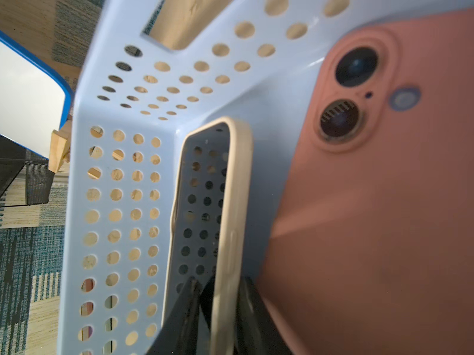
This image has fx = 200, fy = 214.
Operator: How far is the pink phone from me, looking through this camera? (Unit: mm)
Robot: 67 millimetres
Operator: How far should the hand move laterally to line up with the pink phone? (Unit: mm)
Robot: right: 55 millimetres
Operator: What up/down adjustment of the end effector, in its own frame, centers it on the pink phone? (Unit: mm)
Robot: up: 30 millimetres
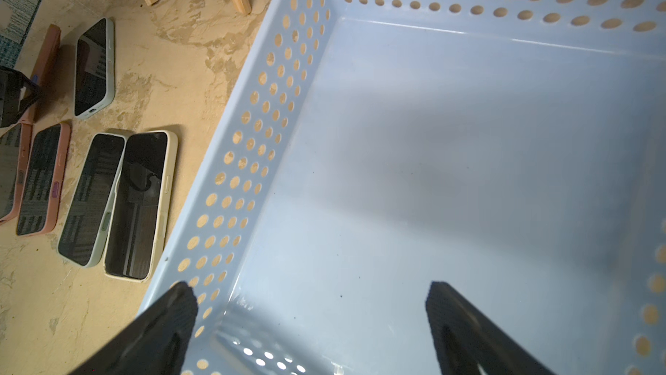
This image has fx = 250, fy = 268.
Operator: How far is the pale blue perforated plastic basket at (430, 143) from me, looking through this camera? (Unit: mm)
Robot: 192 millimetres
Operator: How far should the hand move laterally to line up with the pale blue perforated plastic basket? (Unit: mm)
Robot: right: 92 millimetres
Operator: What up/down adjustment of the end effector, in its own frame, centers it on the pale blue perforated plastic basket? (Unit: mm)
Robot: up: 11 millimetres
